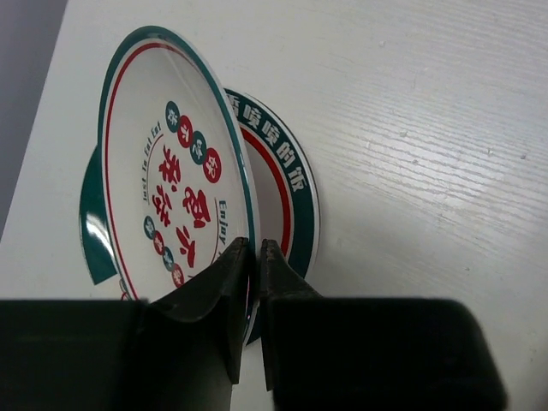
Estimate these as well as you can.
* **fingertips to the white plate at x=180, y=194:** 0.069 m
